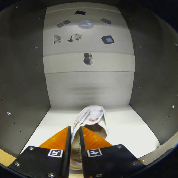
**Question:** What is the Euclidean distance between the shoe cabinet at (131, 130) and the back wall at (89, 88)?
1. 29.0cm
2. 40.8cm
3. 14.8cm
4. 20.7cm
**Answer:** 4

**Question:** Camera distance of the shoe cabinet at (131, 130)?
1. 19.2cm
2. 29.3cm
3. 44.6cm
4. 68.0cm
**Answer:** 1

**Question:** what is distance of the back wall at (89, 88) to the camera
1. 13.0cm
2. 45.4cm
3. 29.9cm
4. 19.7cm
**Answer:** 3

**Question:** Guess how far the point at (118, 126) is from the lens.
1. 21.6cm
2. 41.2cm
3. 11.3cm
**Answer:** 1

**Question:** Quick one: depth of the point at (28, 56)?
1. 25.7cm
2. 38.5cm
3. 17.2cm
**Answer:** 3

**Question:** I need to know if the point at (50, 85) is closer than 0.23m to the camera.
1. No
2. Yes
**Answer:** 1

